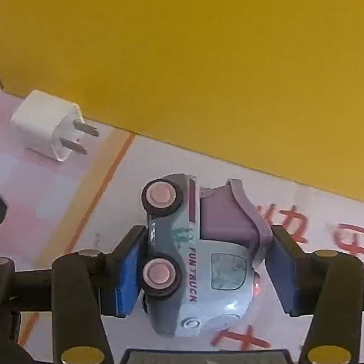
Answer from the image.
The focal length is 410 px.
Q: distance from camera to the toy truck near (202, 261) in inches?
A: 5.0
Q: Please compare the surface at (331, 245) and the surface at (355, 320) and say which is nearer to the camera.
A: surface at (355, 320)
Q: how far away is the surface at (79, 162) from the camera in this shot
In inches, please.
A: 8.7
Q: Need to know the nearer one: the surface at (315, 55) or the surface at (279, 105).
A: surface at (315, 55)
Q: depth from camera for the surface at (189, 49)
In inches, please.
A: 6.2
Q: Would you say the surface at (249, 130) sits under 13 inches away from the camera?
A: yes
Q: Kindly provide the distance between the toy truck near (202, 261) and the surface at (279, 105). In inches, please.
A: 3.0
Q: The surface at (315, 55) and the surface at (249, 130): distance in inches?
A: 2.2
